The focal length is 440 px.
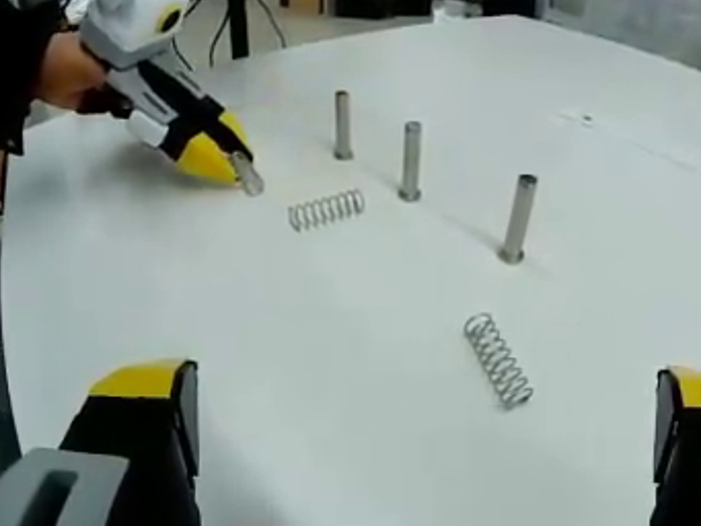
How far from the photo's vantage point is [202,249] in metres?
0.280

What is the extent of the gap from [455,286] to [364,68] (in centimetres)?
43.4

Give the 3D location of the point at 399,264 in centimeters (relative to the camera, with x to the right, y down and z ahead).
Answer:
(3.0, 0.1, 26.5)

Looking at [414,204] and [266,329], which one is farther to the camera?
[414,204]

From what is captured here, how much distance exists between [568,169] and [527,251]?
0.439 feet

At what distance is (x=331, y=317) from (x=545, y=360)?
4.47 inches

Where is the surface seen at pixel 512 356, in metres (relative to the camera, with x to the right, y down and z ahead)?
(0.080, 0.050, 0.207)

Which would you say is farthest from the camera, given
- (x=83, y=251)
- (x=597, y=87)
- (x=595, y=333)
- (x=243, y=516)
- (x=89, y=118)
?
(x=597, y=87)

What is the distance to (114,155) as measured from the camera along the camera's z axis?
1.276 ft

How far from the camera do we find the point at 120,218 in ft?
1.005

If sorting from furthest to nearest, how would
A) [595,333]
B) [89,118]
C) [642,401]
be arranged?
[89,118], [595,333], [642,401]

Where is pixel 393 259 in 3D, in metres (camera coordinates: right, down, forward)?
(0.026, -0.002, 0.267)

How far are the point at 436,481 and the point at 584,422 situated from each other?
2.91 inches

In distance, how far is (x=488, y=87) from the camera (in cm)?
50.9

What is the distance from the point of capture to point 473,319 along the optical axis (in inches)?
8.82

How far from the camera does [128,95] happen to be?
0.917 feet

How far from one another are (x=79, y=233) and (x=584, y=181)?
0.416 meters

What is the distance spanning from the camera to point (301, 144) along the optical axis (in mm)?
388

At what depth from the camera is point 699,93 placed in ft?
1.788

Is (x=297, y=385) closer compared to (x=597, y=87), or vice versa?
(x=297, y=385)

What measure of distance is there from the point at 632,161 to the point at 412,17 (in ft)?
15.950

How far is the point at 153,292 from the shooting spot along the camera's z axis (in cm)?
24.9

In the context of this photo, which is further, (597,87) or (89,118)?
(597,87)
